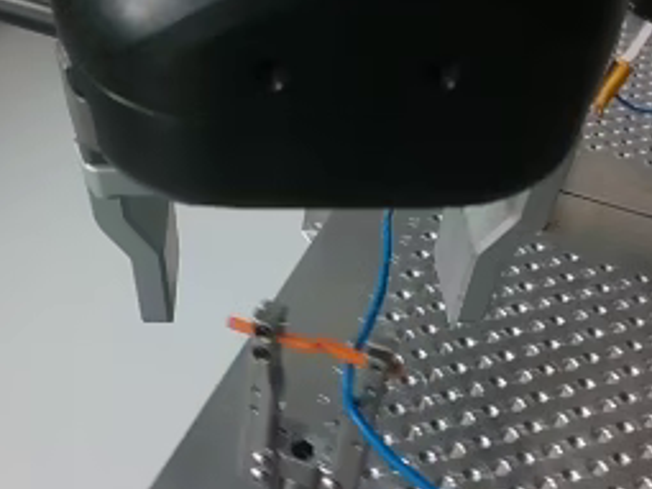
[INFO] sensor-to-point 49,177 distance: 64 inches
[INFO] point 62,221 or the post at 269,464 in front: the post at 269,464
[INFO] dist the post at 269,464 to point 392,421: 7 inches
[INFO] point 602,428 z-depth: 15 inches
